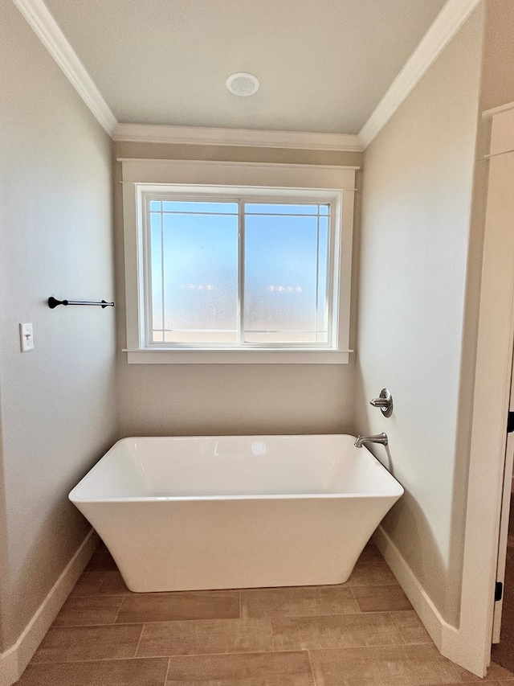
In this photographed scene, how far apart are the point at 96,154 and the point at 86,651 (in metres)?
2.42

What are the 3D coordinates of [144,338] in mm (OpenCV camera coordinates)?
(-784, -34, 2451)

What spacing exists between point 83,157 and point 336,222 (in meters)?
1.60

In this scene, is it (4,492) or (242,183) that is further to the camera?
(242,183)

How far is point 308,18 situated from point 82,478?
7.74 feet

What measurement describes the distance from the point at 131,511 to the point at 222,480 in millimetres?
851

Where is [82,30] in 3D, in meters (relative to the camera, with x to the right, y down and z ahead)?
(-0.73, -1.31, 1.47)

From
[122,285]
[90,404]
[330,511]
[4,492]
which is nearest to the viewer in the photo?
[4,492]

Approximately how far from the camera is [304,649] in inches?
57.0

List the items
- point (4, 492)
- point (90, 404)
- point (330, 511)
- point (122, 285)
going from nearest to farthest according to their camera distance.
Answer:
point (4, 492), point (330, 511), point (90, 404), point (122, 285)

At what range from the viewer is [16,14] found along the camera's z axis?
128cm

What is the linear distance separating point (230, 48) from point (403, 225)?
1142 mm

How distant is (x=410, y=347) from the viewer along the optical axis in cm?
172

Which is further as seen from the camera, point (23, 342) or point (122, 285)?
point (122, 285)

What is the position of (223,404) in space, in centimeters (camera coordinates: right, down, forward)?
(-23, 42, 244)

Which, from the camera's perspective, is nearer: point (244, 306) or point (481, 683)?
point (481, 683)

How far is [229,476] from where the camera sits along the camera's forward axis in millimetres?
2293

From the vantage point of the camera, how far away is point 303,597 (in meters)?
1.71

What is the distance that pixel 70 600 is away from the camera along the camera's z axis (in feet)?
5.52

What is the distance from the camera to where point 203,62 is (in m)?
1.63

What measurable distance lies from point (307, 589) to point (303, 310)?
5.48 feet

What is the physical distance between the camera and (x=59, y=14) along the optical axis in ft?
4.55

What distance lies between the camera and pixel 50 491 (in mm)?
1557
